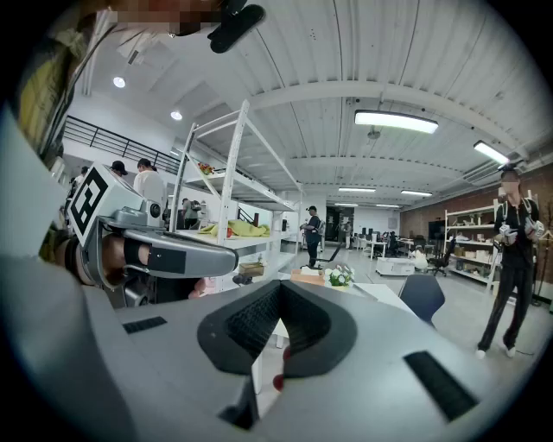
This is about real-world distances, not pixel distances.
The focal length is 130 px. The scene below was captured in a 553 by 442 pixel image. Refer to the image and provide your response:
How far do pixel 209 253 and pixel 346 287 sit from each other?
29.99 inches

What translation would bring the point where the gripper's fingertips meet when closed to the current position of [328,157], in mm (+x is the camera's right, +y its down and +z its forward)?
(1276, -1590, 2936)

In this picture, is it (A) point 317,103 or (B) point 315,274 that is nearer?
(B) point 315,274

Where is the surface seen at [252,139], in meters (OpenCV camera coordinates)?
(-0.233, -0.697, 1.048)

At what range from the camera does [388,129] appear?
165.7 centimetres

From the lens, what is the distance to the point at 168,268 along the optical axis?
84mm

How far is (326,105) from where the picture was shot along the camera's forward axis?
155.9 centimetres

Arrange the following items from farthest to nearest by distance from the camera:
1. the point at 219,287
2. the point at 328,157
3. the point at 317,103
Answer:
the point at 328,157, the point at 317,103, the point at 219,287

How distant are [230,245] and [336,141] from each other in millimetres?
2836

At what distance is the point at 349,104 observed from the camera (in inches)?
56.43

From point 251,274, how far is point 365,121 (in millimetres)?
2292

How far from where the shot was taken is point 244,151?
1276 millimetres

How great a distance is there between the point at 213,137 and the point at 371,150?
311.3 centimetres

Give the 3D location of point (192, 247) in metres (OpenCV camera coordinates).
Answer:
(-0.074, 0.025, 0.098)

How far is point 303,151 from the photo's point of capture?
9.791ft

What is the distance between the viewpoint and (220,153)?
1312mm

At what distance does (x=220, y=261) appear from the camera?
11.5 cm

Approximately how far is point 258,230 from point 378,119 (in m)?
2.022

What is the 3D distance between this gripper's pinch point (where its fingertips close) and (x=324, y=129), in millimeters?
2754

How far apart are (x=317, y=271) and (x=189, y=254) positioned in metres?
0.960

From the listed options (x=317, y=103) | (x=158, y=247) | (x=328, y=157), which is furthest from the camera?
(x=328, y=157)

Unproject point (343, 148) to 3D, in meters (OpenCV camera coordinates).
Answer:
(1.453, -1.574, 2.570)

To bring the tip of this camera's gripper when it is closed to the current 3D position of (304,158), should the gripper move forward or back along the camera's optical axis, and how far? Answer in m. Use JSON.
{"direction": "forward", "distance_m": 3.171}

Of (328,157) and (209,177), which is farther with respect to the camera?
(328,157)

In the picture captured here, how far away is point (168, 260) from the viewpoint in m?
0.084

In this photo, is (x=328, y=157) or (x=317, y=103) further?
(x=328, y=157)

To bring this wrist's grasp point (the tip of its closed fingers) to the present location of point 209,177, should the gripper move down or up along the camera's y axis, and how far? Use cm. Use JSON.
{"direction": "up", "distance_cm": 34.1}
